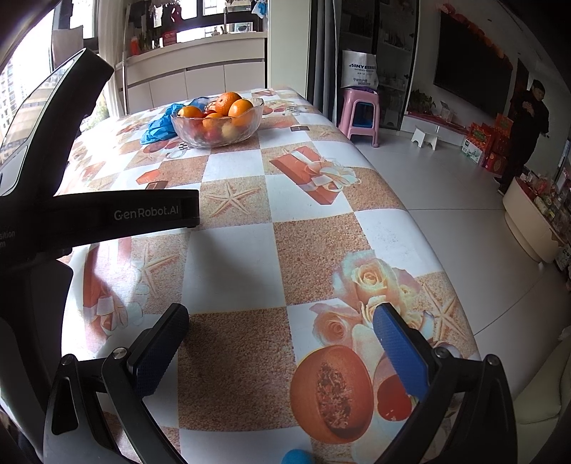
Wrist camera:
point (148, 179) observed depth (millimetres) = 214
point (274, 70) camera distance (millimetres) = 1151
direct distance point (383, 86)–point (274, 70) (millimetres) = 1127
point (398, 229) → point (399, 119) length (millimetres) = 2287
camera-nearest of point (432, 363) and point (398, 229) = point (432, 363)
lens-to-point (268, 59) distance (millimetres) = 1086
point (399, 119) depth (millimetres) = 1739
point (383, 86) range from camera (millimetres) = 1528
